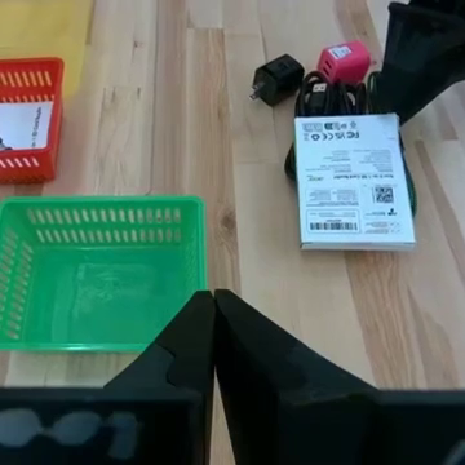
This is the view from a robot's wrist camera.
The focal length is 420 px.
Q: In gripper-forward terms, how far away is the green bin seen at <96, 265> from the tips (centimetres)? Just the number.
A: 21.9
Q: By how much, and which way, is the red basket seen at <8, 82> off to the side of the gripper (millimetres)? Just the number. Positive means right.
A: -171
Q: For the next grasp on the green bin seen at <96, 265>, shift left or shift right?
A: left
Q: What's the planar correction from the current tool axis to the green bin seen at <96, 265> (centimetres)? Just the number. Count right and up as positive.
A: -7.9, -8.4
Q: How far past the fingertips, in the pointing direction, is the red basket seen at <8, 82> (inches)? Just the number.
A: 12.6
